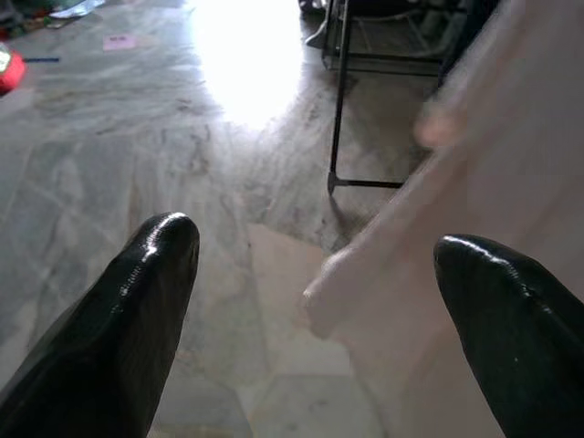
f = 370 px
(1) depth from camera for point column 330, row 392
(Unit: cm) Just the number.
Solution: 71.0
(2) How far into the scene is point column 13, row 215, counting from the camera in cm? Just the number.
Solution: 93.2
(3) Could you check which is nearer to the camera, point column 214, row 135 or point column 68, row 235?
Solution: point column 68, row 235
